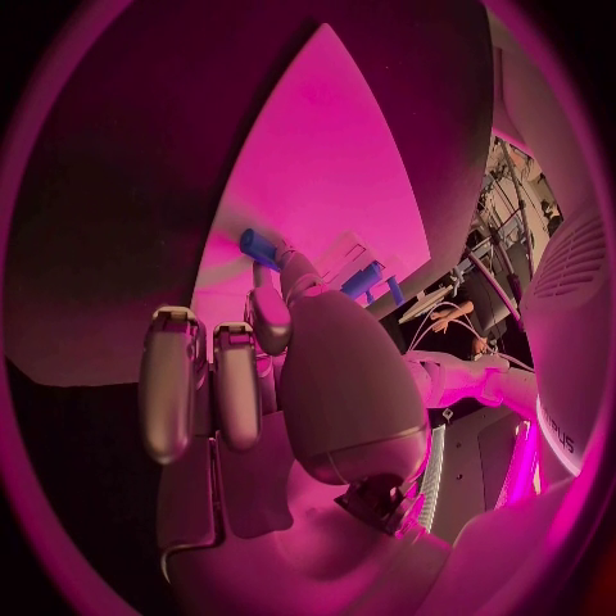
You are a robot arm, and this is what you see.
The camera is separated from the surface at (x=263, y=250) by 117 millimeters.
Between the surface at (x=157, y=262) and the surface at (x=440, y=175), the one lying at greater depth is the surface at (x=440, y=175).
In this image, the depth of the surface at (x=411, y=240) is roughly 212 millimeters.
Of the surface at (x=401, y=212) and the surface at (x=300, y=203), the camera is closer to the surface at (x=300, y=203).
The distance from the camera to the surface at (x=195, y=196) is 78 millimeters.
